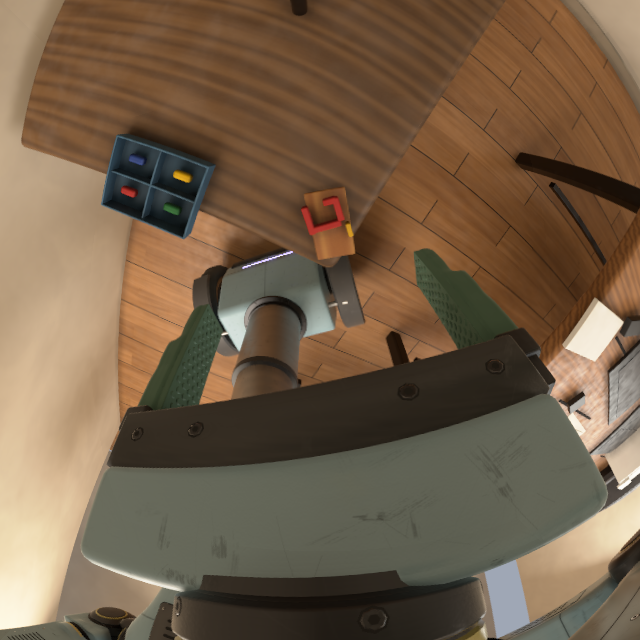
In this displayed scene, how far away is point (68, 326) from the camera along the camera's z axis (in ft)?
2.657

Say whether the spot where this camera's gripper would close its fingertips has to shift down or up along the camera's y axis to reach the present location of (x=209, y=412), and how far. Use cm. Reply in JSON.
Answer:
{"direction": "down", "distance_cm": 3.7}

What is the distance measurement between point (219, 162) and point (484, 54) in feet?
3.785

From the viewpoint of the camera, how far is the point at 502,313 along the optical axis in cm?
8.6

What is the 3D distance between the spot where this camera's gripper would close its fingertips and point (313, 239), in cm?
23.5

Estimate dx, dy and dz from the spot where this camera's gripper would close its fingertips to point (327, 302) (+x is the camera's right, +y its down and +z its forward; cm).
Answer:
(2.7, -3.9, 73.7)

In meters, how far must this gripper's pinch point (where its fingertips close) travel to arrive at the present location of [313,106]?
0.258

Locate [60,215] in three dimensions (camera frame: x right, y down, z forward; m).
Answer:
(-0.715, -0.288, 0.551)

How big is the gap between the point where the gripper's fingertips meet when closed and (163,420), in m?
0.100

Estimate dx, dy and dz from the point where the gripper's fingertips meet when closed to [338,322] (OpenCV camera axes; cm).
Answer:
(9.0, 2.6, 120.9)

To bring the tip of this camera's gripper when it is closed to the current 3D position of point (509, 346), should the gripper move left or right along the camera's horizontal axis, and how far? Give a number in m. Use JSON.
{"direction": "right", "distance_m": 0.049}

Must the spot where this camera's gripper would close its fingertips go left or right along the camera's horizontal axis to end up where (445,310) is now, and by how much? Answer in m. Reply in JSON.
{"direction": "right", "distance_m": 0.056}

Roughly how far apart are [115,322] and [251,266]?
3.024ft

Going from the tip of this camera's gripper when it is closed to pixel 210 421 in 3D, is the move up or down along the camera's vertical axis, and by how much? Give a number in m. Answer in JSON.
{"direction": "down", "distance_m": 0.039}

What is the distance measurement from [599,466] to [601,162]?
1.879 meters

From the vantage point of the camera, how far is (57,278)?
2.135ft

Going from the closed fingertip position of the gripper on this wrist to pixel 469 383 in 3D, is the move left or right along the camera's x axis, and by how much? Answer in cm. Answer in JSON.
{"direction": "right", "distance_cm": 3.6}

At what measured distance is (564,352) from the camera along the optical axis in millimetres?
507

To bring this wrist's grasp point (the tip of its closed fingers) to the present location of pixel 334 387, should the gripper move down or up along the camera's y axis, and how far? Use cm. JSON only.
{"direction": "down", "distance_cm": 2.9}

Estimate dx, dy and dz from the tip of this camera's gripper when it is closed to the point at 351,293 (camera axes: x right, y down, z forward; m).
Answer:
(0.097, -0.064, 0.711)
